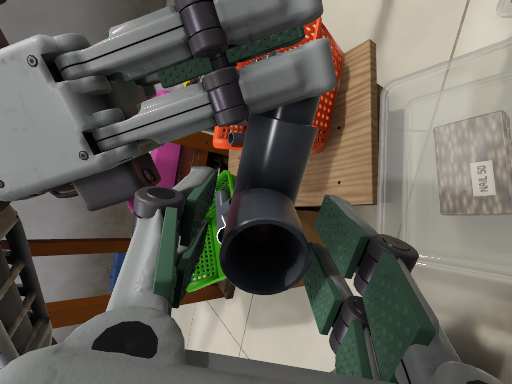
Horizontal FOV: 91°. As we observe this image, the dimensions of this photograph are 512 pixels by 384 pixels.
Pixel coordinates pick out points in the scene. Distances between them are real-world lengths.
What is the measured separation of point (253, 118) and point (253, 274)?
0.08 m

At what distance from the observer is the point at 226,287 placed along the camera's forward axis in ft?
3.12

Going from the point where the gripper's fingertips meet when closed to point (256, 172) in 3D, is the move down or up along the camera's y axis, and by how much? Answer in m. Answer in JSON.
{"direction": "up", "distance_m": 0.033}

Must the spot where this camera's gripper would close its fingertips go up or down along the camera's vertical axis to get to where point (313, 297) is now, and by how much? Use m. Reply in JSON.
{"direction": "down", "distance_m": 0.028}

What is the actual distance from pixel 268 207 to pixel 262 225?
5.7cm

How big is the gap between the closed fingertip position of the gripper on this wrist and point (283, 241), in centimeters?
2.0

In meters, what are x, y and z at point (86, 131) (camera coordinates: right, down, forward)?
(-0.074, -0.026, 0.110)

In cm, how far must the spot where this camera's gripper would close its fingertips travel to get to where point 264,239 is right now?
2.3

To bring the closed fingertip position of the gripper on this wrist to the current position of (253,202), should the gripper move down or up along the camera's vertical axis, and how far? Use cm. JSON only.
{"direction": "up", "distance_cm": 1.8}

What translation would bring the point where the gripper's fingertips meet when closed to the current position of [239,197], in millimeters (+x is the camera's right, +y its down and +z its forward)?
(-12, -20, 9)

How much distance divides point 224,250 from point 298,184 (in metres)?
0.06

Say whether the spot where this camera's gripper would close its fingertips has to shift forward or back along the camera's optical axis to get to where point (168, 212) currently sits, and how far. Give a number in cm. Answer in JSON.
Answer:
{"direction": "back", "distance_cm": 5.2}

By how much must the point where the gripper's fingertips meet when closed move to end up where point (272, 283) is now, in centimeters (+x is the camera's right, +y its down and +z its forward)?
(0.4, 1.9, -1.0)

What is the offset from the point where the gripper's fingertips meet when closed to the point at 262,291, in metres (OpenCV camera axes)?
(0.000, 0.022, -0.013)

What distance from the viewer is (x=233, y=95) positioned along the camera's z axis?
0.346 ft

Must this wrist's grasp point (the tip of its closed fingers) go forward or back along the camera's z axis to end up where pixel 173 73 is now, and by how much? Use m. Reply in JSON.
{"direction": "forward", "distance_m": 0.028}

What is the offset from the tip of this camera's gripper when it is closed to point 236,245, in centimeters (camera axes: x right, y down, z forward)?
(-1.4, 0.5, 0.6)

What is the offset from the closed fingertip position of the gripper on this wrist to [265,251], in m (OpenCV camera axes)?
(0.002, 0.011, 0.015)

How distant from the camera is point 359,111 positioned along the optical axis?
427 mm

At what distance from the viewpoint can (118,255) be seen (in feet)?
6.72
